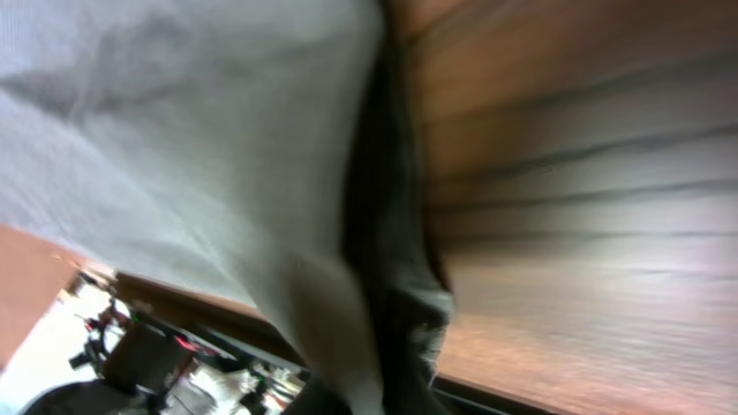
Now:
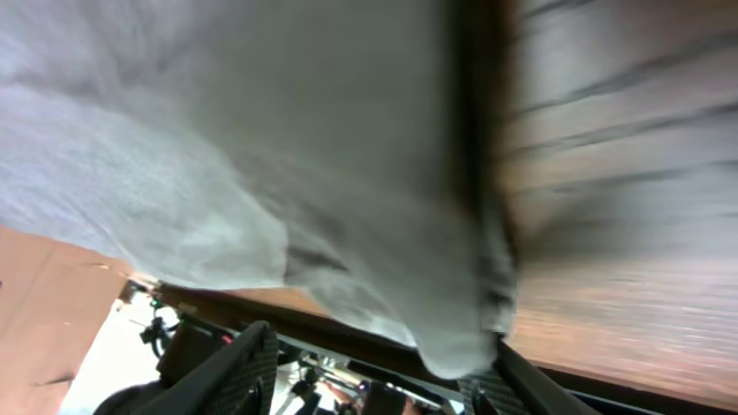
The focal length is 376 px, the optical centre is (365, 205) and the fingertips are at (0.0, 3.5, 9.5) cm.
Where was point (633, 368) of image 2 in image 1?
[547, 392]
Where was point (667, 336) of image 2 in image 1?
[564, 363]
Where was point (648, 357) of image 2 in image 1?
[556, 383]
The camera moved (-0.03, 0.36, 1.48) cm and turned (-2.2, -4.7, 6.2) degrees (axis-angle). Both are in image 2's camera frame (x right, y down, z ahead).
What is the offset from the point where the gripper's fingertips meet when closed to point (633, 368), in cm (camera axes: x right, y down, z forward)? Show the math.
In image 1: (547, 392)
Lens distortion: small
With the camera's turn undone = (547, 392) rotated by (2.2, 4.7, -6.2) degrees = (602, 360)
Shift in x = 602 - 633 = -31 px
Pixels from centre = 602 - 365 = 237 px
Depth = (focal length * move right - pixels from centre * move ahead) / shift = (376 * (-0.03) - 237 * 1.48) / (-31) = (-11.28 - 350.76) / (-31) = -362.04 / (-31) = 11.7 cm
Right of the camera: about 8.5 cm
Down from the camera: about 5.1 cm
From the fingertips = (right, down, depth) - fingertips = (8.5, 5.1, 11.7) - (0.0, 3.5, 9.5) = (8.5, 1.6, 2.2) cm
Is that point where the fingertips would close? no
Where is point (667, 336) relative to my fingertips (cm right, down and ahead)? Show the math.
In image 1: (564, 363)
Lens distortion: small
With the camera's turn undone = (564, 363) rotated by (2.2, 4.7, -6.2) degrees = (618, 329)
Shift in x = 618 - 667 = -49 px
Pixels from centre = 618 - 365 = 253 px
Depth = (focal length * move right - pixels from centre * move ahead) / shift = (376 * (-0.03) - 253 * 1.48) / (-49) = (-11.28 - 374.44) / (-49) = -385.72 / (-49) = 7.9 cm
Right of the camera = (x - centre x) * depth / focal length = (667 - 365) * 7.9 / 376 = 6.3 cm
Down from the camera = (y - centre y) * depth / focal length = (336 - 205) * 7.9 / 376 = 2.8 cm
From the fingertips = (right, down, depth) - fingertips = (6.3, 2.8, 7.9) - (0.0, 3.5, 9.5) = (6.3, -0.7, -1.6) cm
Is that point where the fingertips would close? no
